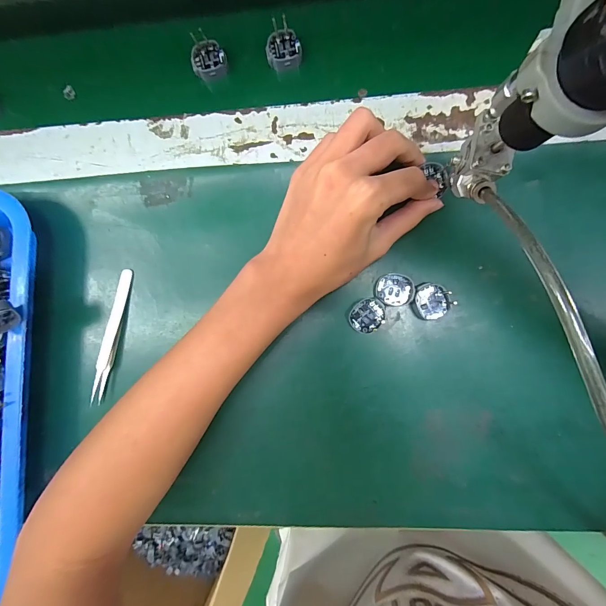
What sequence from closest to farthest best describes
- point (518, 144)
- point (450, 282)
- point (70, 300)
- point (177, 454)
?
point (518, 144), point (177, 454), point (450, 282), point (70, 300)

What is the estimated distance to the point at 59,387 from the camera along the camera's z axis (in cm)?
27.0

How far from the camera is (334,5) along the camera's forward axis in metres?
0.26

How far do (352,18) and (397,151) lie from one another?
15.5cm

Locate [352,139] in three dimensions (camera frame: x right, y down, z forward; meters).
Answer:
(0.031, -0.102, 0.198)

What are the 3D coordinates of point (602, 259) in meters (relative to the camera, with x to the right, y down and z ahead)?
(0.224, -0.033, 0.237)

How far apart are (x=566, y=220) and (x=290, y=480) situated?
29.7 cm

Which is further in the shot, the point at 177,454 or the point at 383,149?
the point at 177,454

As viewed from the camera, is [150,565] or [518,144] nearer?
[518,144]

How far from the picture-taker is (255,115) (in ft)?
0.86

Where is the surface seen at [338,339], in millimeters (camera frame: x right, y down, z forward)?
(28, 29, 254)

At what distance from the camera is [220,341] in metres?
0.22

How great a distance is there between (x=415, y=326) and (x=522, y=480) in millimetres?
143

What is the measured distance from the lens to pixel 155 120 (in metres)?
0.27

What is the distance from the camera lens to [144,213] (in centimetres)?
26.0

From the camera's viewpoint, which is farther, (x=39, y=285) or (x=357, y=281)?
(x=39, y=285)

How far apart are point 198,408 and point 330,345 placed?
0.352ft

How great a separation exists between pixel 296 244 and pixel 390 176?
7.1 centimetres

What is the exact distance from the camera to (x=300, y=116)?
10.14 inches

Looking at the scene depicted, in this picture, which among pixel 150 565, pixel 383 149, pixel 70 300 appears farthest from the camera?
pixel 150 565

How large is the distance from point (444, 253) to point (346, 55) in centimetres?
19.7

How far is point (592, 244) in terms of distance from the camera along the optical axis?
23.8 centimetres

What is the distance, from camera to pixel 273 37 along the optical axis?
258 mm
